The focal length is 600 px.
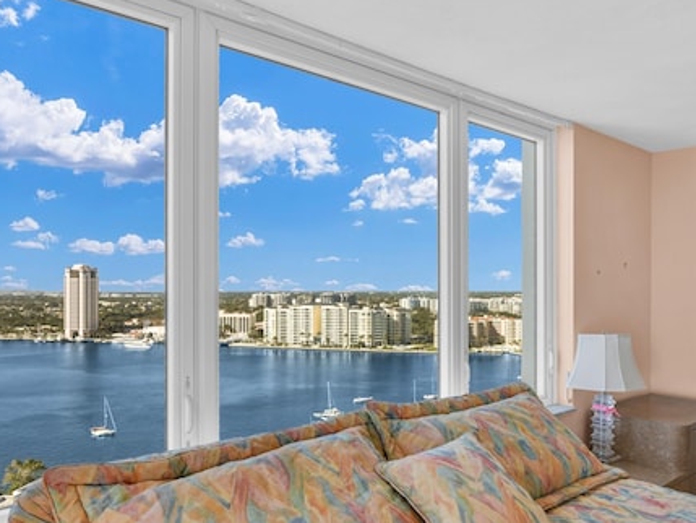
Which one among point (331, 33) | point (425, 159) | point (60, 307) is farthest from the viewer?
point (425, 159)

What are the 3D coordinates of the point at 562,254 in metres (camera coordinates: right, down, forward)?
(1.30, -0.04, 3.56)

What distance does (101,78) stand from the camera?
2.07 metres

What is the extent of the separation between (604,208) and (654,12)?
182 cm

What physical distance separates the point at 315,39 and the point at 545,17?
2.92ft

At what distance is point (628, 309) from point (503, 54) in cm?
219

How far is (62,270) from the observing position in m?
2.02

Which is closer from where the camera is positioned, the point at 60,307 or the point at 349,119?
the point at 60,307

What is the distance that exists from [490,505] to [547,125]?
8.00ft

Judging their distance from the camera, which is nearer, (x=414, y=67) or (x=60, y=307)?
(x=60, y=307)

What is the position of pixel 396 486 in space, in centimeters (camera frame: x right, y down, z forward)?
(15, 69, 185)

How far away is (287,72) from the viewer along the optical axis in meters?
2.52

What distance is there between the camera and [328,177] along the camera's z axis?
2608 millimetres

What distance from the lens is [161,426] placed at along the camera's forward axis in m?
2.14

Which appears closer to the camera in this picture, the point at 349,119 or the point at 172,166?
the point at 172,166

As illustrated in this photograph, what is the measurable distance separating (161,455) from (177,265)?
669 mm

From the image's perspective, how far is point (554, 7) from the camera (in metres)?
2.09

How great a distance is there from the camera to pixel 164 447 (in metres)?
2.14

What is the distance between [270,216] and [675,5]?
167 cm

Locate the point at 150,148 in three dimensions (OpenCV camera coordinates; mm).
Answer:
(-670, -385, 2162)

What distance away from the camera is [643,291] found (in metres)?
4.03

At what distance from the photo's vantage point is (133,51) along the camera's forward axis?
215 centimetres

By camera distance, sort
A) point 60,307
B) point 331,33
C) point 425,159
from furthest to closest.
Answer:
point 425,159 → point 331,33 → point 60,307
